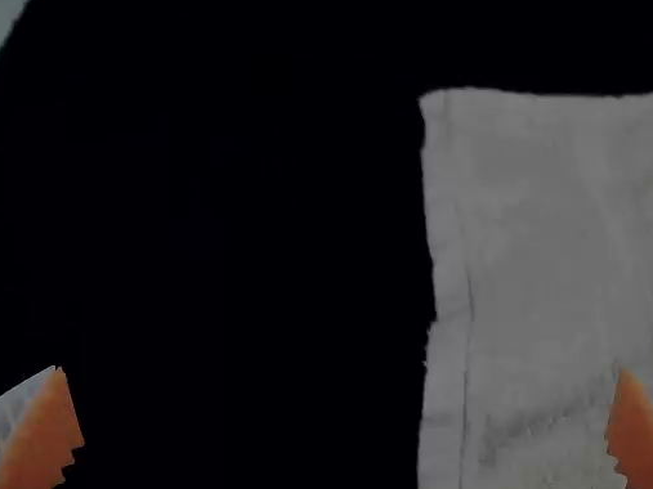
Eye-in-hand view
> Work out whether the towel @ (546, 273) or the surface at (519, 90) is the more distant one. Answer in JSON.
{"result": "surface at (519, 90)"}
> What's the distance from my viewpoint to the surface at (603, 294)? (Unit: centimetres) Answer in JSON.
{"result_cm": 24.5}
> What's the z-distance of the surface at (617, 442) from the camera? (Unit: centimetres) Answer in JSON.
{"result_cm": 12.0}
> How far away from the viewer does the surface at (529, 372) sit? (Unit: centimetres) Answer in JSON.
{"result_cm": 23.0}
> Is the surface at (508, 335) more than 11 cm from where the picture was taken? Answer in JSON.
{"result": true}
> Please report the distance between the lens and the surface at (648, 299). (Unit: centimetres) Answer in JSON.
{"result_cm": 24.1}
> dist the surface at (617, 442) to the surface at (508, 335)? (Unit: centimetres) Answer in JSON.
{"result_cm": 12.0}
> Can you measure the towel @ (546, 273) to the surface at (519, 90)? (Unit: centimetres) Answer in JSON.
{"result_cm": 10.4}
